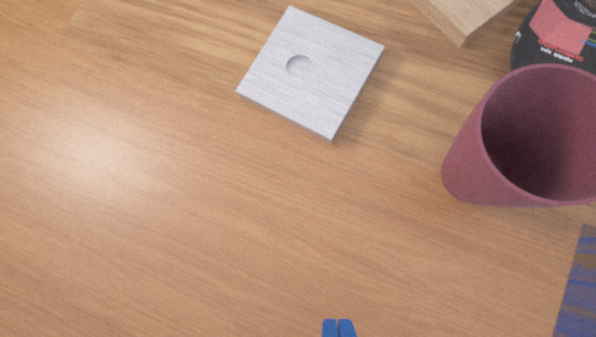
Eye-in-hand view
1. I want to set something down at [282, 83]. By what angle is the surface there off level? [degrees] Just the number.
0
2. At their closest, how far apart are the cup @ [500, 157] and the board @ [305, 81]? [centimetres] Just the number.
9.3
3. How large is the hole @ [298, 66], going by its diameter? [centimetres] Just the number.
2.6
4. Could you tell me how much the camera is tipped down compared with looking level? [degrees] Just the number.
76
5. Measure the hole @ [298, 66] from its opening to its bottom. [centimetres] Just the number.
0.5
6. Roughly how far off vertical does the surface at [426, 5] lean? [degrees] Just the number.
0
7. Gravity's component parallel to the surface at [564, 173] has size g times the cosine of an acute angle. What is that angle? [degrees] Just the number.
7
